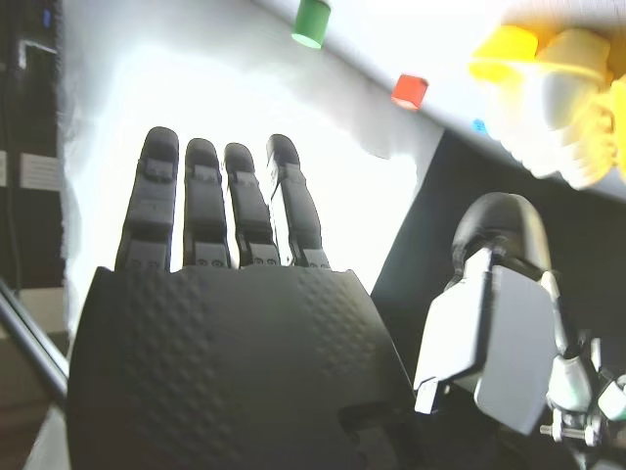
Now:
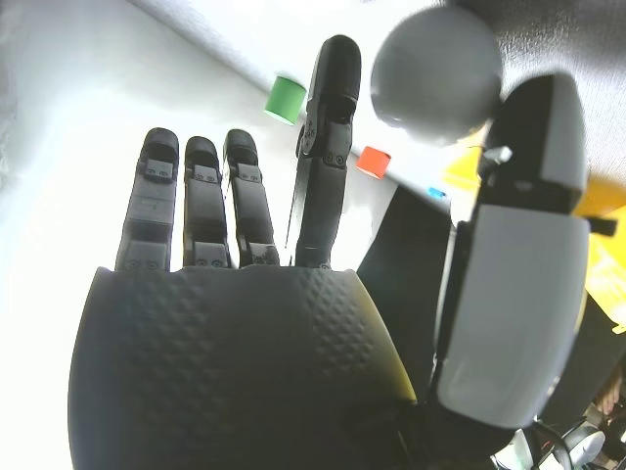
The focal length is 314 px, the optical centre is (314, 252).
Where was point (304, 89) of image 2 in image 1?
[327, 7]
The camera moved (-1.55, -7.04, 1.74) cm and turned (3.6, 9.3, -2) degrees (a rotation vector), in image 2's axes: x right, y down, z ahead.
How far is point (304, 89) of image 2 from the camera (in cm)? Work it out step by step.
Same point in image 1: (327, 7)
Lens distortion: too large to triangulate
Depth by eye ~ 31.6 cm
